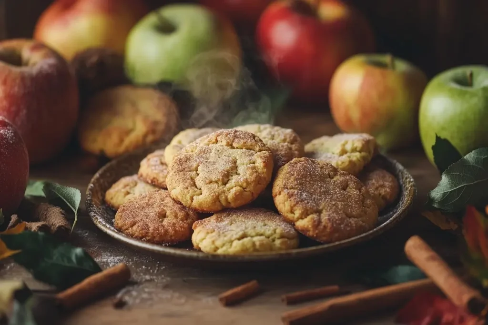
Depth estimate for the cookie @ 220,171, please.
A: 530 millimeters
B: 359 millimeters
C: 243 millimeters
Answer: A
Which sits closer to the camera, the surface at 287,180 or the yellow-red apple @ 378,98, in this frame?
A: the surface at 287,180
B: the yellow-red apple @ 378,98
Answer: A
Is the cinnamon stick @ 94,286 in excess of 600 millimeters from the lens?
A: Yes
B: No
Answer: B
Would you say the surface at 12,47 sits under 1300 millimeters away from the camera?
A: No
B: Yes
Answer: B
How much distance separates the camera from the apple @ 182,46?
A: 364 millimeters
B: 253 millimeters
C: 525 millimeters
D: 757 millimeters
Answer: D
